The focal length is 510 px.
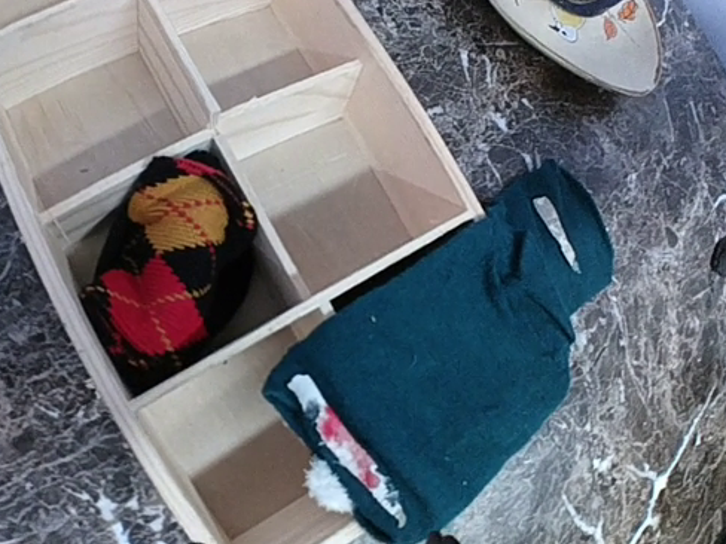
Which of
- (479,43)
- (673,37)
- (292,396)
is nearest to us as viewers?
(292,396)

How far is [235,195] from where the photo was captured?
0.176m

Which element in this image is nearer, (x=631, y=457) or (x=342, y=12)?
(x=342, y=12)

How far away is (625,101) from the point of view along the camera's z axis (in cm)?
34.9

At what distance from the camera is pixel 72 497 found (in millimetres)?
174

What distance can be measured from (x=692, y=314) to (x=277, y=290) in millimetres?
316

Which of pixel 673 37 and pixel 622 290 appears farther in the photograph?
pixel 673 37

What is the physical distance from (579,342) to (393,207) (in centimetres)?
13.9

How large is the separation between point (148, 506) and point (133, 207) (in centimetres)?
12.4

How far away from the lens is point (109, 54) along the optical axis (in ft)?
0.671

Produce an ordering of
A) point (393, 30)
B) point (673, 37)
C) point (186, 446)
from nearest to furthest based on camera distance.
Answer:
point (186, 446)
point (393, 30)
point (673, 37)

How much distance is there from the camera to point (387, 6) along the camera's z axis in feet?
0.914

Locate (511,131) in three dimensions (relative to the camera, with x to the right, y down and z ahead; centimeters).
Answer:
(9.0, -8.4, 29.3)

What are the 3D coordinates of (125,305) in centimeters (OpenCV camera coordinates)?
(-8.0, 1.1, 16.0)

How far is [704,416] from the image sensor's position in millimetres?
326

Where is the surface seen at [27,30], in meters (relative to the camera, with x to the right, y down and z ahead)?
(-0.129, -0.098, 0.156)

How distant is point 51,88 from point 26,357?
0.125 metres

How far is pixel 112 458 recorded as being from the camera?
0.184m

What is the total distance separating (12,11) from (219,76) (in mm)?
119

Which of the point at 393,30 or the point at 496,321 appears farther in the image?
the point at 393,30

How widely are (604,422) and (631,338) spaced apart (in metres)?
0.059

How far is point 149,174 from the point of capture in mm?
169

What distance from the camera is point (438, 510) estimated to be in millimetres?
163
